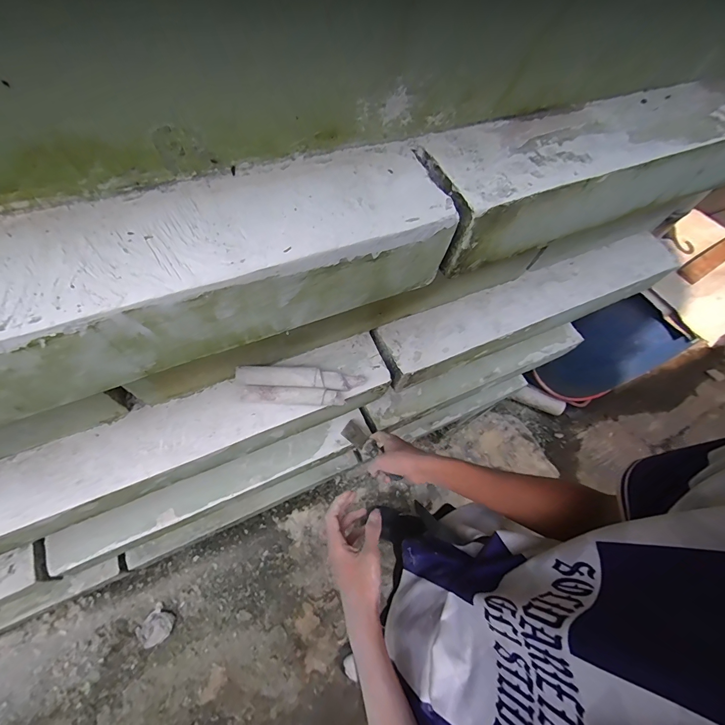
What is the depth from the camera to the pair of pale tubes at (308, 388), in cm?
46.2
